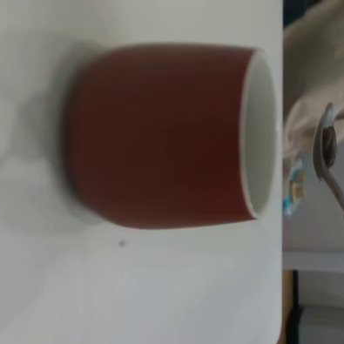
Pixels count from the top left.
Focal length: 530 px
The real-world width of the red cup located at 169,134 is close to 0.11 meters.
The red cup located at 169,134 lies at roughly 0.22 meters from the camera.
